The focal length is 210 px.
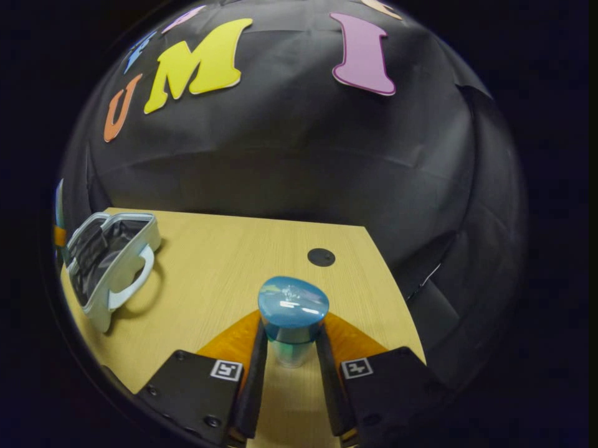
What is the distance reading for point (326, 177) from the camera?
56.6 centimetres

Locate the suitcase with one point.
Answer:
(106,264)

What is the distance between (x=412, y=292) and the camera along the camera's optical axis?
2.612ft

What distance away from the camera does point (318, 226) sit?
0.558 metres

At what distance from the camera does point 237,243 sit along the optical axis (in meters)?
0.450

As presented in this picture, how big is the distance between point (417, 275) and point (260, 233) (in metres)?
0.715

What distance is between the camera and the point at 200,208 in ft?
1.975

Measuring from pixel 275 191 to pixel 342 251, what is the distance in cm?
27.4

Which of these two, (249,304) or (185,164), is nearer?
(249,304)

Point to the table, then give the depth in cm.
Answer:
(215, 261), 38.9 cm

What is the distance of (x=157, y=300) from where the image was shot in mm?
267

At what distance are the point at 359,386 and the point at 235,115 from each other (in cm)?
61.1

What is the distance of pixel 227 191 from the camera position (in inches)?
22.89

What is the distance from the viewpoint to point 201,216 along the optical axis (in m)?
0.566

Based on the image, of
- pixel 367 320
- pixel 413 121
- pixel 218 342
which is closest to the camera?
pixel 218 342

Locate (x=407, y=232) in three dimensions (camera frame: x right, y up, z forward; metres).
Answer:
(0.388, -0.025, 0.663)

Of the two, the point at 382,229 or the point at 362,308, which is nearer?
the point at 362,308

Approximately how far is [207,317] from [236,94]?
58.6cm

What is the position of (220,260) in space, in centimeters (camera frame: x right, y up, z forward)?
(-16.1, -8.2, 39.2)

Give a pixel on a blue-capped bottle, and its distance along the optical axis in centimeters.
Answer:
(293, 310), 9.6 centimeters
